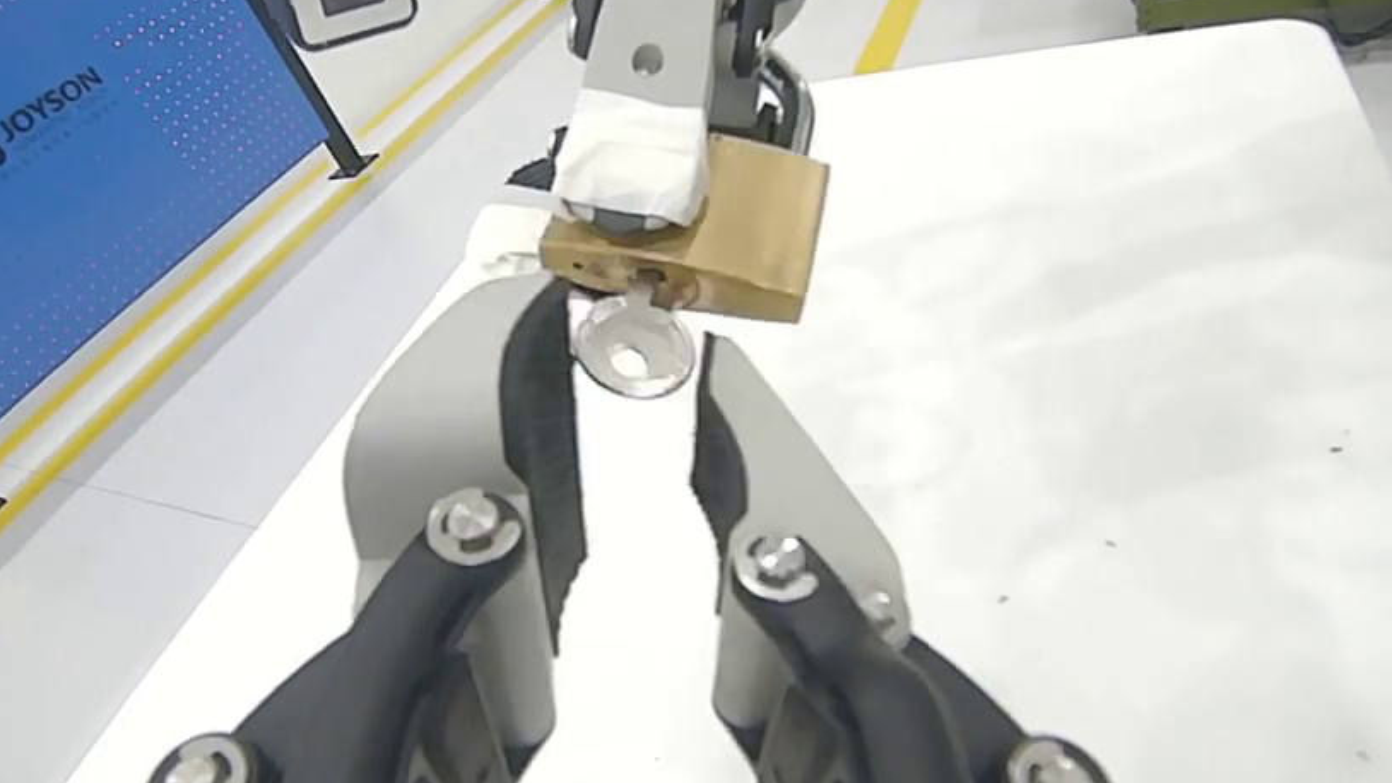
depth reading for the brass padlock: 5.2 inches
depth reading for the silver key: 5.1 inches
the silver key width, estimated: 0.7 inches
